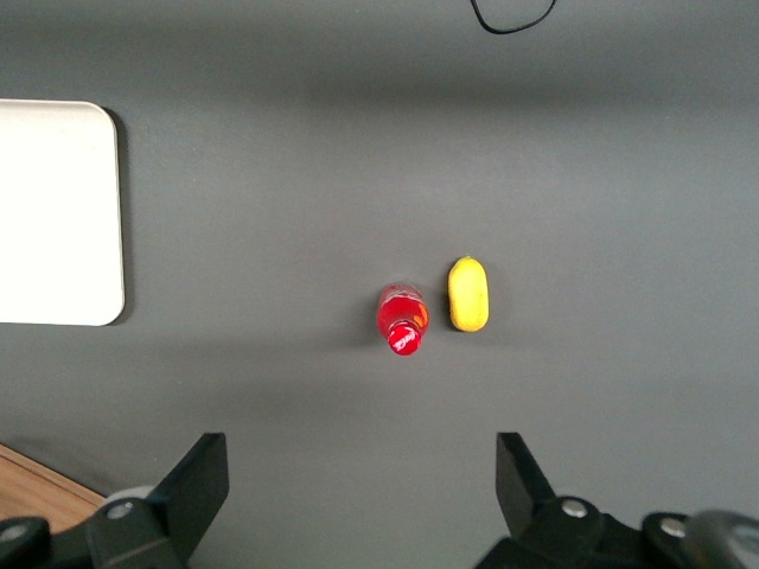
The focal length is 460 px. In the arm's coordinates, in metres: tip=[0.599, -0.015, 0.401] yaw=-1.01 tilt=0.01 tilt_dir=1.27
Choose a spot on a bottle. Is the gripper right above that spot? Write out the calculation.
Bottle: pixel (401, 313)
Going straight down, the gripper lands at: (380, 287)
Error right in the image: about 0.022 m
Error up in the image: about -0.005 m
Image right, in the arm's axes = (cos(yaw), sin(yaw)) = (cos(-1.01), sin(-1.01)) = (0.532, -0.847)
Image up, in the arm's axes = (-sin(yaw), cos(yaw)) = (0.847, 0.532)
Move = error right * image right + error up * image up = 0.022 * (0.532, -0.847) + (-0.005) * (0.847, 0.532) = (0.007, -0.021) m
Goal = tip + move = (0.599, -0.015) + (0.007, -0.021) = (0.606, -0.036) m
Distance to move = sqrt(0.007^2 + (-0.021)^2) = 0.022 m
Lined up (within 0.02 m)? 0.022 >= 0.02, so no
